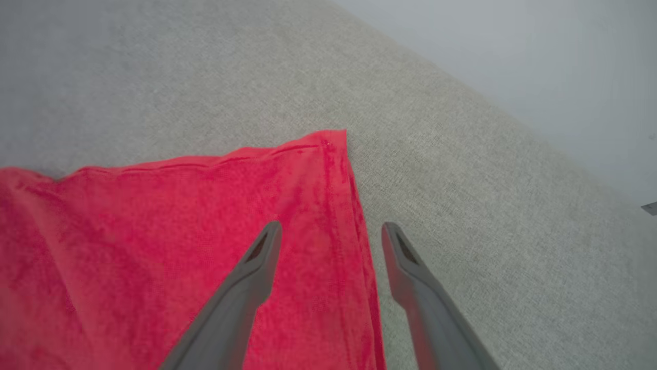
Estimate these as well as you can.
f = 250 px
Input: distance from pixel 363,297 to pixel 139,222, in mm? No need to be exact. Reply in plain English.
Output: Pixel 139,222 lies at a distance from pixel 363,297 of about 159 millimeters.
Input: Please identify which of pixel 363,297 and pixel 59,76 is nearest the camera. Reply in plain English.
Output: When pixel 363,297 and pixel 59,76 are compared by distance to the camera, the closer is pixel 363,297.
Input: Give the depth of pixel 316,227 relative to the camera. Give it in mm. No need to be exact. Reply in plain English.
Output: Pixel 316,227 appears at a camera distance of 173 millimeters.
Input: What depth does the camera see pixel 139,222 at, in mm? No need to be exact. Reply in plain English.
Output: The z-distance from the camera to pixel 139,222 is 170 millimeters.
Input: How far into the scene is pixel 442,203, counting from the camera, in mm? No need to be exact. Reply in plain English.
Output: The range from the camera to pixel 442,203 is 185 millimeters.
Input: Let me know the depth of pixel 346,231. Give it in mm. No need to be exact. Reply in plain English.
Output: The estimated depth of pixel 346,231 from the camera is 171 millimeters.
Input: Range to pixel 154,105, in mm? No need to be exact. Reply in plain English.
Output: The distance between the camera and pixel 154,105 comes out to 202 millimeters.
